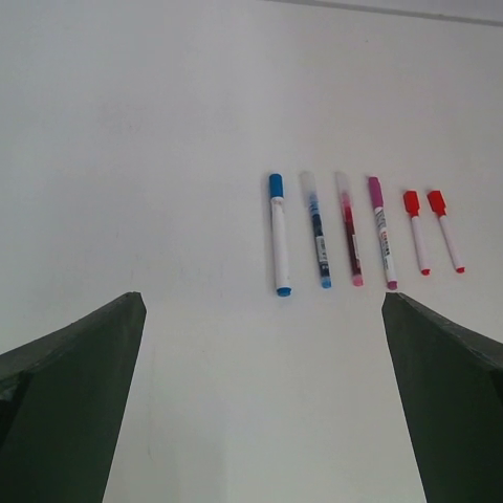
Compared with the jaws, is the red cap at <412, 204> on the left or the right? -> Right
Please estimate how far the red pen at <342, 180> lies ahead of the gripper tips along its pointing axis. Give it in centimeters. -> 30.0 centimeters
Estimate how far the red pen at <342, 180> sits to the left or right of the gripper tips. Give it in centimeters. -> 9.4 centimeters to the right
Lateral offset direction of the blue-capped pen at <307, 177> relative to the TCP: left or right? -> Right
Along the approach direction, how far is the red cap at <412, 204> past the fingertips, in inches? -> 10.7 inches
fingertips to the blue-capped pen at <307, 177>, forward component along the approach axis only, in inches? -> 11.7 inches
